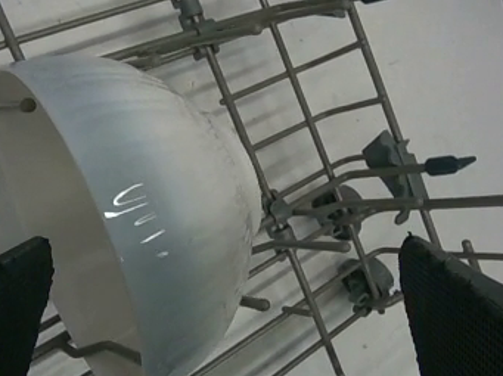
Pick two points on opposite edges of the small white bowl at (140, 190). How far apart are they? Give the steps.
Physical span ≈ 9.7 cm
Edge pixels: (83, 56), (201, 360)
Span in the image = √((201 − 83)² + (360 − 56)²) = 326 px
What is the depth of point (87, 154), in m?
0.145
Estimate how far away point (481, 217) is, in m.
0.442
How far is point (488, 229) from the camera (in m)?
0.446
